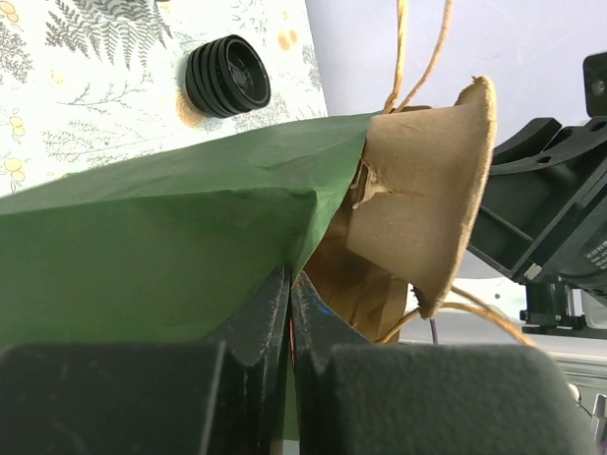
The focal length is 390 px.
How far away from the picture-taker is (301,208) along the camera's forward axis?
13.5 cm

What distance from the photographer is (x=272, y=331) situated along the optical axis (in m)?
0.084

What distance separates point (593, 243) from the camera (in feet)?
0.731

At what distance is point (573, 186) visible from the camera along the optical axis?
0.209 metres

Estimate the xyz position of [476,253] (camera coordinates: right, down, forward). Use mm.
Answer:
(100, 15, 225)

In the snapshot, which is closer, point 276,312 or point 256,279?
point 276,312

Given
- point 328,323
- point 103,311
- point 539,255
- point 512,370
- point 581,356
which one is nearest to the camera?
point 512,370

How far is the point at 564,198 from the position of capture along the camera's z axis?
0.691 feet

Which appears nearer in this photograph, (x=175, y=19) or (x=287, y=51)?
(x=175, y=19)

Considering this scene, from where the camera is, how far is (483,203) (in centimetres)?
21.9

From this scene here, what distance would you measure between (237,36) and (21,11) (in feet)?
0.707

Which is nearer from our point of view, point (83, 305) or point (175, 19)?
point (83, 305)

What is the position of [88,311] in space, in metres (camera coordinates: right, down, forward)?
(-0.101, 0.039, 0.176)

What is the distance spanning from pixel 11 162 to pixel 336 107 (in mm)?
616

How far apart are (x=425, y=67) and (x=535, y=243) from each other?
1.909 ft

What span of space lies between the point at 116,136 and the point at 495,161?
1.139 ft

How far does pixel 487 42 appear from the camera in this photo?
25.51 inches

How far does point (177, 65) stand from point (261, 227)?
1.304 ft

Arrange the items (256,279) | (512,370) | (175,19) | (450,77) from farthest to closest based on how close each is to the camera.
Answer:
(450,77) → (175,19) → (256,279) → (512,370)

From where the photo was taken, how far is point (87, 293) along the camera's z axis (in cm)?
17.5

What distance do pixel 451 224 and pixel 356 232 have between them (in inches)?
1.75

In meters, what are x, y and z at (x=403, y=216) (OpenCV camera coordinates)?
(0.044, -0.005, 0.169)

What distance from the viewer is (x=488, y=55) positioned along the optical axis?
0.651m
